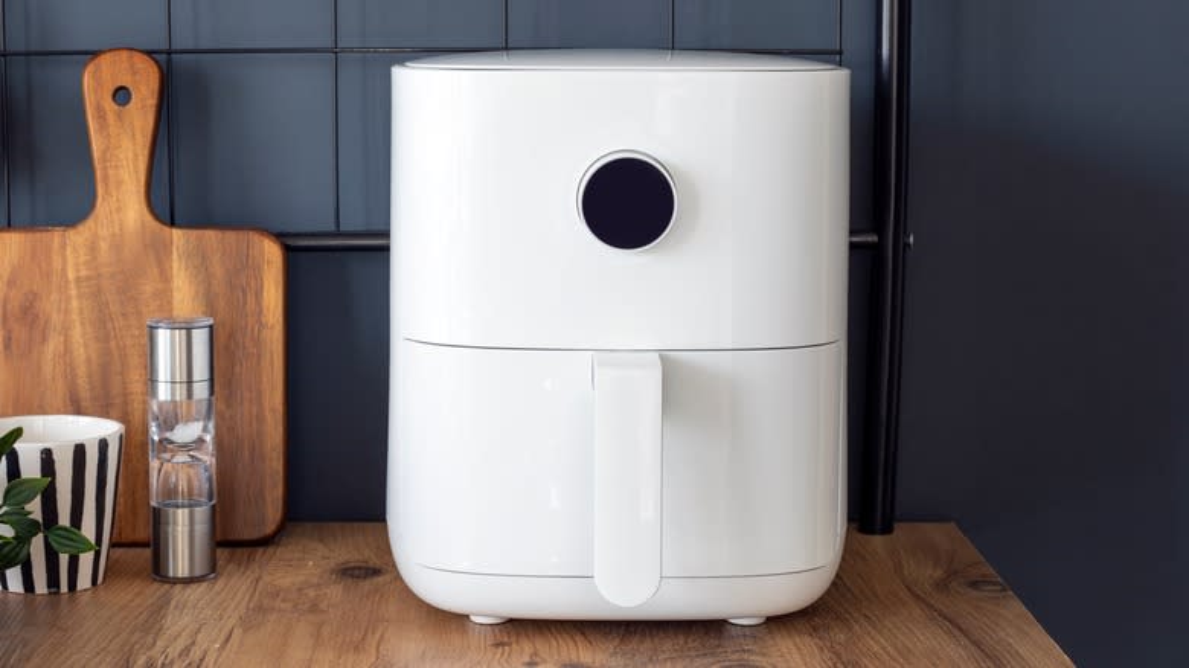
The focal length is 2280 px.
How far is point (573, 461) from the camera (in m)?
1.274
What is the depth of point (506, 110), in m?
1.252
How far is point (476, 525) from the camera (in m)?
1.284
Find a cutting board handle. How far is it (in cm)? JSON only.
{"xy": [121, 136], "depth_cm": 144.0}
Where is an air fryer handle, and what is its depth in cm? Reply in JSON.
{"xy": [625, 475], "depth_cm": 123.5}
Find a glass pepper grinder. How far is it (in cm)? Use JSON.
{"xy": [182, 446], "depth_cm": 139.1}
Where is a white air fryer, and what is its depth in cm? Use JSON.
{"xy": [616, 334], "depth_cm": 126.2}
